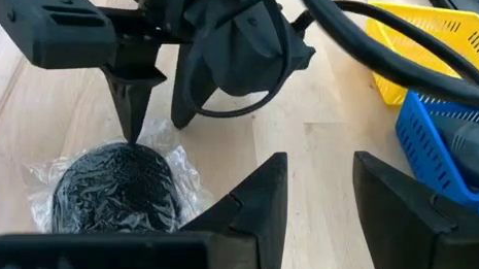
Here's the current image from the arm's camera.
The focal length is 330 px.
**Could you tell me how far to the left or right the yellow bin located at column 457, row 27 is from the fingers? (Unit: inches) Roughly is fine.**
8 inches right to line up with the yellow bin located at column 457, row 27.

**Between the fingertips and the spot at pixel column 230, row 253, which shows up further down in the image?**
In the image, the spot at pixel column 230, row 253 appears further down.

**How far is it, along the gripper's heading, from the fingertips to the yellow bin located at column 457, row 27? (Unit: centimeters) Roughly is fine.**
Roughly 31 centimeters ahead of the tips.

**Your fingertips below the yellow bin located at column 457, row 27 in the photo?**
Yes.

